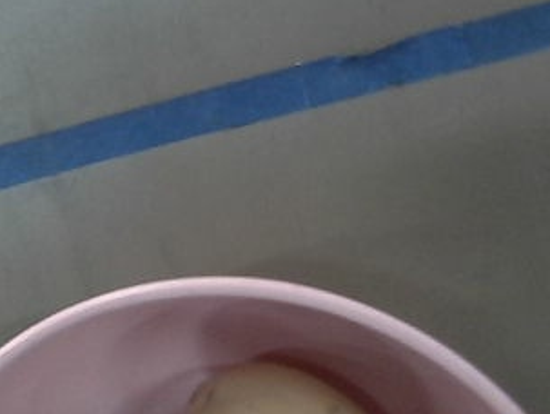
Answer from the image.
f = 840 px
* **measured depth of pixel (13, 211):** 20.0 centimetres
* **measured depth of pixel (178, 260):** 19.8 centimetres
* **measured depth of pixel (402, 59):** 19.2 centimetres
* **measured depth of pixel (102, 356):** 17.5 centimetres
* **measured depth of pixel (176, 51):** 19.3 centimetres
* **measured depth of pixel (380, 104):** 19.3 centimetres
